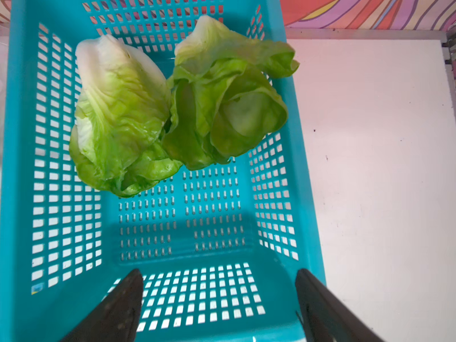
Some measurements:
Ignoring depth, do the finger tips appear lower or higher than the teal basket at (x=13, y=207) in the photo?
lower
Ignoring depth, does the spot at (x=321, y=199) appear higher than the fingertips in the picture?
yes
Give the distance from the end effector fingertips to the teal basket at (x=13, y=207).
19.2 cm
